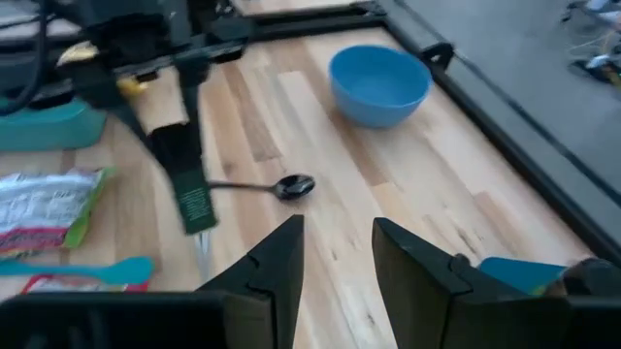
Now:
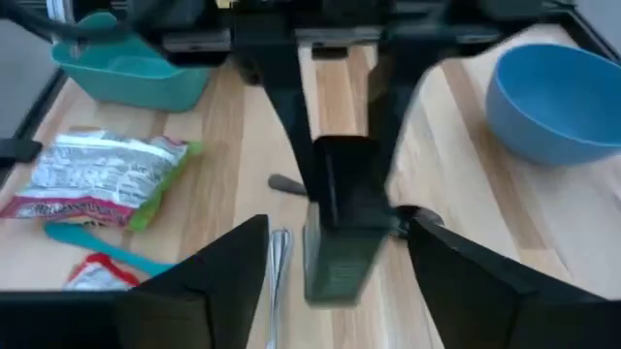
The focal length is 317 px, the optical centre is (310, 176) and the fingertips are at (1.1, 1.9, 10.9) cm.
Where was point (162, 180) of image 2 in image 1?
[87, 200]
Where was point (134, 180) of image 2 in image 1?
[61, 205]
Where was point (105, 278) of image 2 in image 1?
[55, 286]
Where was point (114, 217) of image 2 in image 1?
[49, 240]
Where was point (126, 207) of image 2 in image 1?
[59, 229]
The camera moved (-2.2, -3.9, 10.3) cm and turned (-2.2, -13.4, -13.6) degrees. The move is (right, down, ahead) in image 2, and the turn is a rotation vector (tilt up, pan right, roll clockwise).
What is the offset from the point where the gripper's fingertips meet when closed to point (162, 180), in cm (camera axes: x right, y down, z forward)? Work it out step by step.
Same point in image 1: (87, 200)
Lens distortion: small
With the camera's turn undone = (87, 200) rotated by (2.2, 13.4, 13.6) degrees = (185, 147)
Shift in y = 147 − 180 = -33 px
Pixels from centre = 147 − 176 = -29 px
Depth = (focal length × move down − pixels from centre × move ahead) ÷ shift = (317 × (-3.9) − (-29) × 10.3) ÷ (-33) = (-1236.3 − (-298.7)) ÷ (-33) = -937.6 ÷ (-33) = 28.4 cm
Right of the camera = (x − centre x) × depth ÷ focal length = (162 − 310) × 28.4 ÷ 317 = -13.3 cm
Down from the camera = (y − centre y) × depth ÷ focal length = (180 − 176) × 28.4 ÷ 317 = 0.4 cm
From the fingertips = (right, down, depth) − fingertips = (-13.3, 0.4, 28.4) − (1.1, 1.9, 10.9) = (-14.4, -1.5, 17.5) cm
Between the fingers? no
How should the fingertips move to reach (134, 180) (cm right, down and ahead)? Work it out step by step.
Same point in image 1: (61, 205)
Lens distortion: small
With the camera's turn undone = (61, 205) rotated by (2.2, 13.4, 13.6) degrees = (165, 146)
Shift in y = 146 − 180 = -34 px
Pixels from centre = 146 − 176 = -30 px
Depth = (focal length × move down − pixels from centre × move ahead) ÷ shift = (317 × (-3.9) − (-30) × 10.3) ÷ (-34) = (-1236.3 − (-309)) ÷ (-34) = -927.3 ÷ (-34) = 27.3 cm
Right of the camera ≈ -15.3 cm
Down from the camera ≈ 0.4 cm
From the fingertips = (right, down, depth) − fingertips = (-15.3, 0.4, 27.3) − (1.1, 1.9, 10.9) = (-16.4, -1.5, 16.4) cm
Between the fingers? no
